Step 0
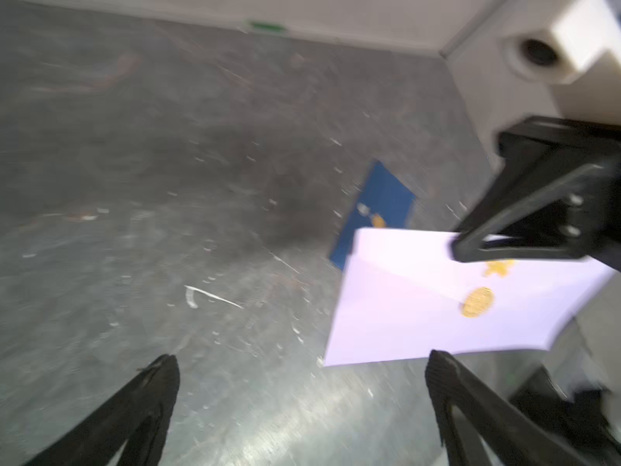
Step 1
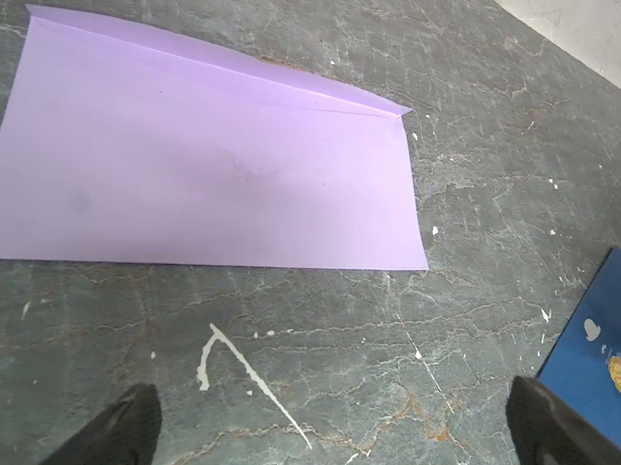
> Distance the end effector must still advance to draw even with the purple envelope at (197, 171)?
11.1 cm
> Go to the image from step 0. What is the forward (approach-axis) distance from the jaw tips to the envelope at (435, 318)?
7.9 cm
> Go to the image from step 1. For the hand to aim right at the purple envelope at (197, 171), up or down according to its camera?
Up
